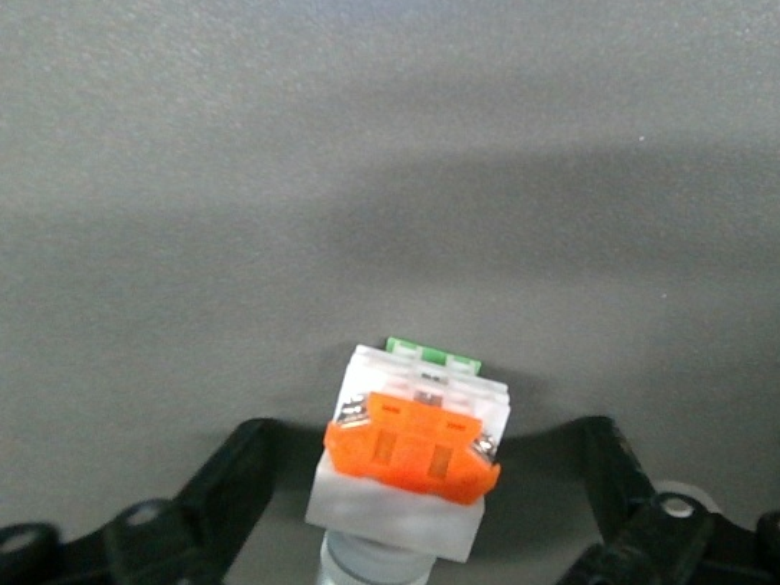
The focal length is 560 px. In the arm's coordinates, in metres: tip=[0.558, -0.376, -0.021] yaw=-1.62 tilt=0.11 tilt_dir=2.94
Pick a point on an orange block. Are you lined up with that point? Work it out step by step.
Orange block: pixel (415, 452)
Going straight down, the gripper lands at: (429, 458)
Gap right in the image ≈ 0.002 m
Gap up in the image ≈ 0.029 m
Image right, in the arm's axes = (cos(yaw), sin(yaw)) = (cos(-1.62), sin(-1.62)) = (-0.049, -0.999)
Image up, in the arm's axes = (-sin(yaw), cos(yaw)) = (0.999, -0.049)
Move = gap right * image right + gap up * image up = 0.002 * (-0.049, -0.999) + 0.029 * (0.999, -0.049) = (0.029, -0.003) m
New position = tip + move = (0.558, -0.376) + (0.029, -0.003) = (0.587, -0.379) m
Length of the move = sqrt(0.029^2 + (-0.003)^2) = 0.029 m
Lined up (within 0.02 m)? 0.029 >= 0.02, so no
